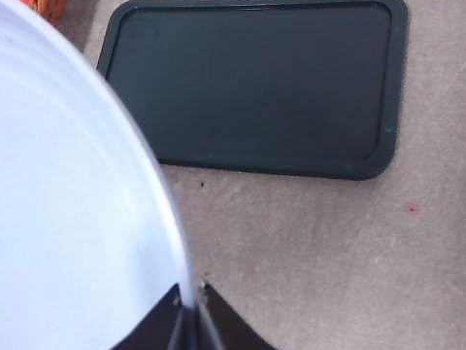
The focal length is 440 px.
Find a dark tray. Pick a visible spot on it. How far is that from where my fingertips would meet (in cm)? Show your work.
Where the fingertips would meet: at (194, 315), depth ≈ 12.3 cm
Dark tray: at (271, 85), depth ≈ 37.1 cm
Ahead = object depth - fingertip depth = 37.1 - 12.3 = 24.8 cm
Right of the fingertips ≈ 6.7 cm
Down from the fingertips ≈ -13.6 cm
Distance = sqrt(ahead^2 + right^2 + down^2) = sqrt(24.8^2 + 6.7^2 + (-13.6)^2) = 29.1 cm
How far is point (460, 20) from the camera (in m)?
0.34
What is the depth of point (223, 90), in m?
0.38
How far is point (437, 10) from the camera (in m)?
0.35
